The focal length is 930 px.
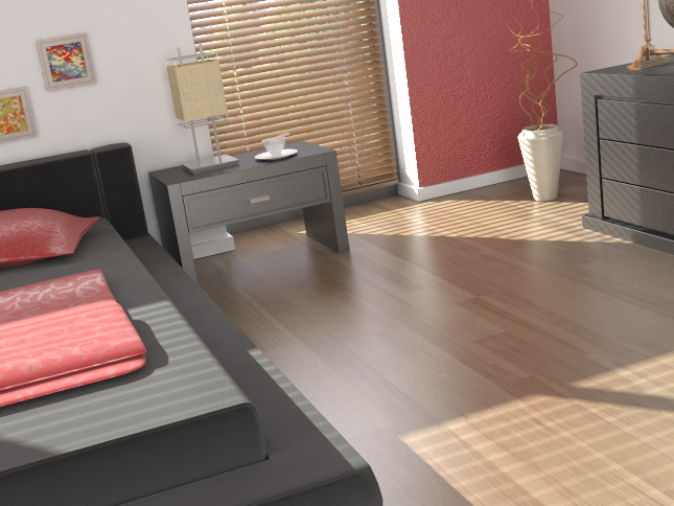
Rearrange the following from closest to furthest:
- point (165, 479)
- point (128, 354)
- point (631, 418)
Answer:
1. point (165, 479)
2. point (128, 354)
3. point (631, 418)

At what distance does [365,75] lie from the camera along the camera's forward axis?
4.47 meters

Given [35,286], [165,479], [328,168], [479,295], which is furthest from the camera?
[328,168]

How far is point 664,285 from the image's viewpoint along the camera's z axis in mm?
2970

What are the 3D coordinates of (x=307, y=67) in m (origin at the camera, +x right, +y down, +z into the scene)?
(-0.14, -0.88, 4.38)

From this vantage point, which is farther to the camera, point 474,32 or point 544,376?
point 474,32

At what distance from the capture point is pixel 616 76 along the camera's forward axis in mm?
3344

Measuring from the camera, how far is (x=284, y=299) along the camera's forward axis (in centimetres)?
335

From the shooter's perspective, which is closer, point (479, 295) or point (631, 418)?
point (631, 418)

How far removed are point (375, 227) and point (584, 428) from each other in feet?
6.88

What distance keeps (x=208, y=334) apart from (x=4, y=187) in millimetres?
1433

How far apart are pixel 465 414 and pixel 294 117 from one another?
2.39 metres

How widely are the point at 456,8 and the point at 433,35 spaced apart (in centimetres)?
17

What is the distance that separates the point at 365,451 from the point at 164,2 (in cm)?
233

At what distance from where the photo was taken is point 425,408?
2.36 m

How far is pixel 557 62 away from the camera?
4611 millimetres

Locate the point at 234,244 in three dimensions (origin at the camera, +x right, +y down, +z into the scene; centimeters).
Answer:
(-47, -4, 421)

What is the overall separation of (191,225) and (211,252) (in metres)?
0.51

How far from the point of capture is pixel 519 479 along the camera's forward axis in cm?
198

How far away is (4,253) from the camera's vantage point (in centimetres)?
304

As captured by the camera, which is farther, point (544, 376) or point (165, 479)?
point (544, 376)

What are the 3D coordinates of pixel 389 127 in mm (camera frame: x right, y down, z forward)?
(256, -622, 4588)

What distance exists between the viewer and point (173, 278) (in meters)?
3.12
